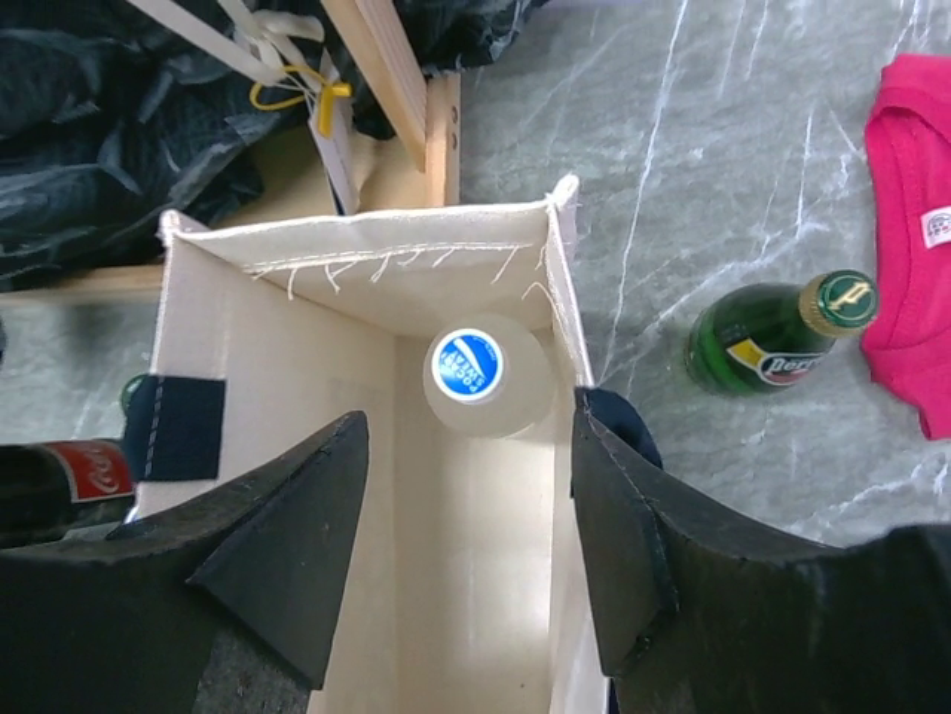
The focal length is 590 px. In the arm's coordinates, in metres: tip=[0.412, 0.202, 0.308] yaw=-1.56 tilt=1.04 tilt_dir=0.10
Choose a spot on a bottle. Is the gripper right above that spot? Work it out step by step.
Bottle: at (761, 338)
Where the gripper would land: (542, 439)
Error right in the image ≈ 0.121 m
Error up in the image ≈ 0.050 m
Image right, in the arm's axes = (cos(yaw), sin(yaw)) = (cos(-1.56), sin(-1.56)) = (0.011, -1.000)
Image up, in the arm's axes = (-sin(yaw), cos(yaw)) = (1.000, 0.011)
Move = error right · image right + error up · image up = 0.121 · (0.011, -1.000) + 0.050 · (1.000, 0.011) = (0.051, -0.120) m
Target = tip + move = (0.412, 0.202) + (0.051, -0.120) = (0.463, 0.082) m
Length of the move = √(0.051² + (-0.120)²) = 0.130 m
Lined up (within 0.02 m)? 0.130 ≥ 0.02, so no
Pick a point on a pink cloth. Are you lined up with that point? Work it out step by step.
Pink cloth: at (907, 342)
Where the gripper would land: (542, 439)
Error right in the image ≈ 0.251 m
Error up in the image ≈ 0.065 m
Image right, in the arm's axes = (cos(yaw), sin(yaw)) = (cos(-1.56), sin(-1.56)) = (0.011, -1.000)
Image up, in the arm's axes = (-sin(yaw), cos(yaw)) = (1.000, 0.011)
Move = error right · image right + error up · image up = 0.251 · (0.011, -1.000) + 0.065 · (1.000, 0.011) = (0.068, -0.250) m
Target = tip + move = (0.412, 0.202) + (0.068, -0.250) = (0.480, -0.048) m
Length of the move = √(0.068² + (-0.250)²) = 0.259 m
Lined up (within 0.02 m)? 0.259 ≥ 0.02, so no
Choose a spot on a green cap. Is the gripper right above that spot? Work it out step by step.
Green cap: at (840, 301)
Where the gripper would land: (542, 439)
Error right in the image ≈ 0.136 m
Error up in the image ≈ 0.055 m
Image right, in the arm's axes = (cos(yaw), sin(yaw)) = (cos(-1.56), sin(-1.56)) = (0.011, -1.000)
Image up, in the arm's axes = (-sin(yaw), cos(yaw)) = (1.000, 0.011)
Move = error right · image right + error up · image up = 0.136 · (0.011, -1.000) + 0.055 · (1.000, 0.011) = (0.056, -0.135) m
Target = tip + move = (0.412, 0.202) + (0.056, -0.135) = (0.468, 0.067) m
Length of the move = √(0.056² + (-0.135)²) = 0.146 m
Lined up (within 0.02 m)? 0.146 ≥ 0.02, so no
